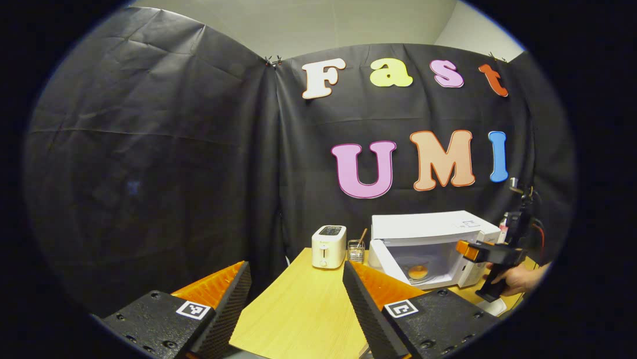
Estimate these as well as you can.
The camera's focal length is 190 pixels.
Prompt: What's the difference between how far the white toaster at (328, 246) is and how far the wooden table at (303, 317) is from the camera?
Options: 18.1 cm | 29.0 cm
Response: 29.0 cm

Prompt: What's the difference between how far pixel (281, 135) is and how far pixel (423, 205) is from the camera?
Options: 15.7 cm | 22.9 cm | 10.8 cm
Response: 22.9 cm

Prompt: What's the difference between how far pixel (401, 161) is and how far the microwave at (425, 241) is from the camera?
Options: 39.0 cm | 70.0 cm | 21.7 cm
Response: 39.0 cm

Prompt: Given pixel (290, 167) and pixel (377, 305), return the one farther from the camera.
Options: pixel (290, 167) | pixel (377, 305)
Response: pixel (290, 167)

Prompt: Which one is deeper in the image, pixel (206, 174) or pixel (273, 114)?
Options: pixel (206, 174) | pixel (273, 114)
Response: pixel (273, 114)

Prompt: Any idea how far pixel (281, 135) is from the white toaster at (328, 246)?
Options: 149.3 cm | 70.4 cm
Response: 70.4 cm

